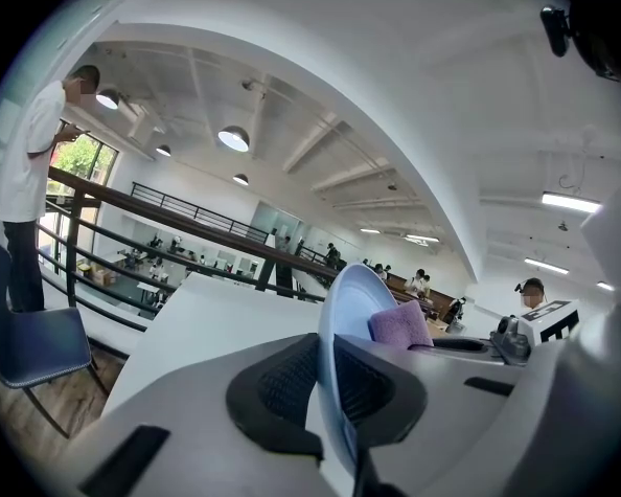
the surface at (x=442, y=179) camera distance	1.52 meters.
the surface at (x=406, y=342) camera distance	0.14 meters.
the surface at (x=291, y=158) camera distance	5.00 meters.
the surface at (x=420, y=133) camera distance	1.25 meters.
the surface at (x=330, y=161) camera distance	4.45 meters.
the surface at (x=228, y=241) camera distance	0.82 meters.
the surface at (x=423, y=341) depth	0.13 meters.
